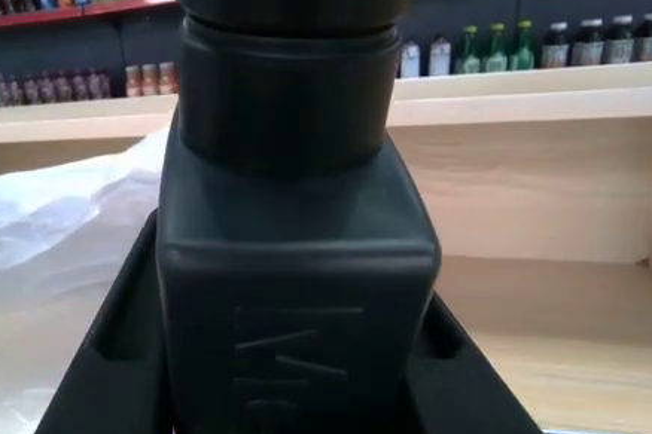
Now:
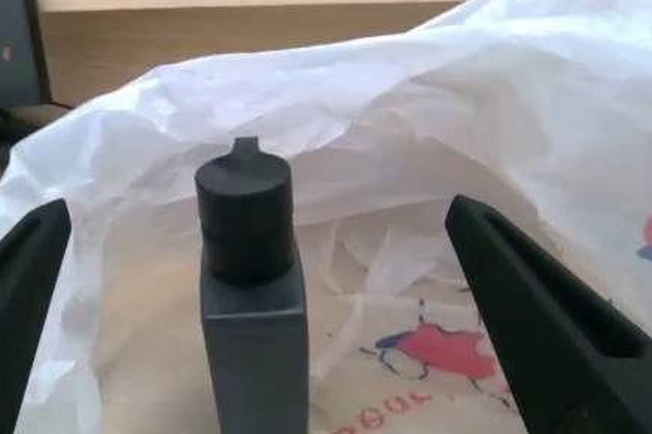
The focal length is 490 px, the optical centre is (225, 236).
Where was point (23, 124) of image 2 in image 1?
out of view
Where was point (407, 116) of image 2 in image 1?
[132, 200]
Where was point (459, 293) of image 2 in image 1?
hidden
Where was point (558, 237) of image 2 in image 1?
hidden
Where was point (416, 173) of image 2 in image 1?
hidden
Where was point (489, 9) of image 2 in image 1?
[149, 144]
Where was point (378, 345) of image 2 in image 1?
hidden
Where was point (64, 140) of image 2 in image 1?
out of view
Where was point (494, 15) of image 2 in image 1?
[151, 147]
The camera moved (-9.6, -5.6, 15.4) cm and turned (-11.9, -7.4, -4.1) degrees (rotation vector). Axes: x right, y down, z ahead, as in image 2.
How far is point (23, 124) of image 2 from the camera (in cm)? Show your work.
Match in image 1: out of view, so can't triangulate
Estimated depth ≈ 51.6 cm
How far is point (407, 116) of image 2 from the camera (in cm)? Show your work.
Match in image 1: (132, 200)
Lens distortion: small
Corrected for the turn = (132, 200) rotated by (11.9, 7.4, 4.1) degrees = (201, 91)
Shift in x = 201 - 407 = -206 px
Pixels from centre = 201 - 225 = -24 px
Depth = (focal length * move right - pixels from centre * move ahead) / shift = (490 * (-9.6) - (-24) * 15.4) / (-206) = (-4704 - (-369.6)) / (-206) = -4334.4 / (-206) = 21.0 cm
